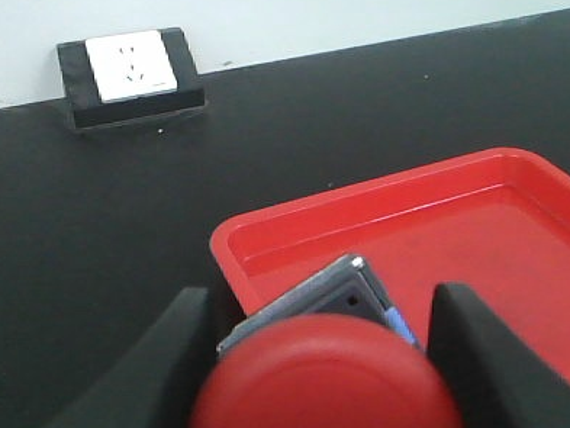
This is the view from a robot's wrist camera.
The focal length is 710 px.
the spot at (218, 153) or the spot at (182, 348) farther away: The spot at (218, 153)
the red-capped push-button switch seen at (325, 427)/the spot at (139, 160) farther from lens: The spot at (139, 160)
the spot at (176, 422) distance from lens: 0.088 m
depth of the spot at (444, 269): 0.588 m
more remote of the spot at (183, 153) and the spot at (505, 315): The spot at (183, 153)
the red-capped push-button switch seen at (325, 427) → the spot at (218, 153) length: 0.686 m
